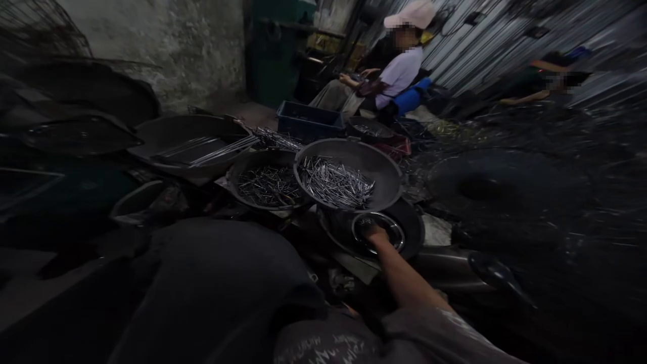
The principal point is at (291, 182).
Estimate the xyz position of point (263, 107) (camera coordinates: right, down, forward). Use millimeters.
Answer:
(-315, -1102, 1744)

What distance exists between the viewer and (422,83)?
1186 millimetres

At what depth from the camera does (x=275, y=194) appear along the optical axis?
2.090 feet

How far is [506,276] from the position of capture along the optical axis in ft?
1.240

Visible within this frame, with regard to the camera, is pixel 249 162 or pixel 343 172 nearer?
pixel 343 172

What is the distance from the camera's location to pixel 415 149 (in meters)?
1.419

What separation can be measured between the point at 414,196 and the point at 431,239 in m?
0.634

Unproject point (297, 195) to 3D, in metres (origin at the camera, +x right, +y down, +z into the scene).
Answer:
(0.020, 0.077, 0.662)

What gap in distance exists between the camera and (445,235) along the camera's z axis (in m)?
0.684

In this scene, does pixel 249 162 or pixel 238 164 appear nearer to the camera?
pixel 238 164

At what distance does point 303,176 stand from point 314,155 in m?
0.148

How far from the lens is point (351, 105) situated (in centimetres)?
137.9

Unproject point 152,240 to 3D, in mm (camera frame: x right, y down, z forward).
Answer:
(-254, 141, 286)

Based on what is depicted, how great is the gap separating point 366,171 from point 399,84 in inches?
45.05

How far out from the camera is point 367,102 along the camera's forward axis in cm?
135.9

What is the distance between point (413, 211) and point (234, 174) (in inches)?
28.90

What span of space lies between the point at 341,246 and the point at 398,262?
159mm

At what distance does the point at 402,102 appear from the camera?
117.9cm

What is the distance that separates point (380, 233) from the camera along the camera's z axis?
505 mm

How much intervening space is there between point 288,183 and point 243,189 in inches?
7.56
